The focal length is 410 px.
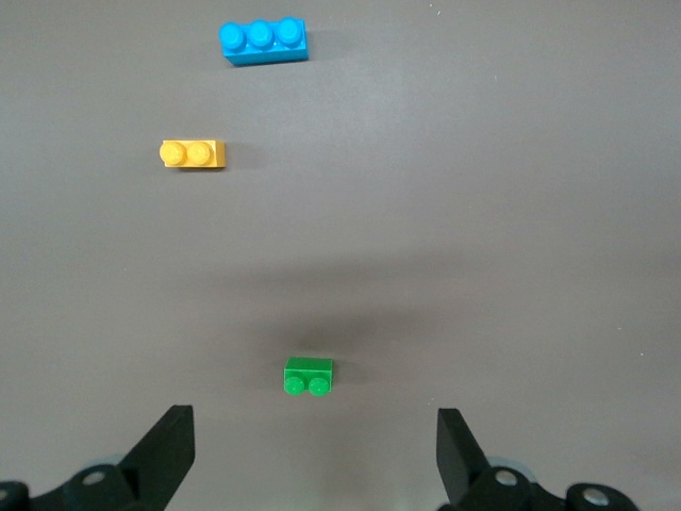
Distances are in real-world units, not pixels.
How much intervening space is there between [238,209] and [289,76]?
17.6 centimetres

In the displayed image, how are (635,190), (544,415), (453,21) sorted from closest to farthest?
(453,21) < (635,190) < (544,415)

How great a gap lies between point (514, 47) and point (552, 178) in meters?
0.167

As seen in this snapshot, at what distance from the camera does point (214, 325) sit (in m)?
0.567

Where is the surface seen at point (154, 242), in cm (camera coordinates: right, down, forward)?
(-25.0, -2.4, 54.3)

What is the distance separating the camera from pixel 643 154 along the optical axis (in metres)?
0.518

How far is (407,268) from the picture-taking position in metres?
0.550

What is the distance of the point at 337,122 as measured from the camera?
0.512 meters

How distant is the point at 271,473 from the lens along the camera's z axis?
2.029 feet

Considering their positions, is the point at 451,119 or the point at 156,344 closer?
the point at 451,119

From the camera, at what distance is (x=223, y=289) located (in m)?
0.556

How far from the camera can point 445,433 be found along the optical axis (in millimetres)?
145

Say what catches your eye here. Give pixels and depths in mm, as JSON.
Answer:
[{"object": "yellow block", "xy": [194, 155], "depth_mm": 474}, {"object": "blue three-stud brick", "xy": [264, 40], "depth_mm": 442}, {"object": "green two-stud brick", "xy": [309, 376], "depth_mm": 539}]

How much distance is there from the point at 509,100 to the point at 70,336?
26.13 inches

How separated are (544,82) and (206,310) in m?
0.523

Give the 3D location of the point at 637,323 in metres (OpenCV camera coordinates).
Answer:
(0.407, 0.087, 0.566)

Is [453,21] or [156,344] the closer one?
[453,21]

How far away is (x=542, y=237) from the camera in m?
0.541
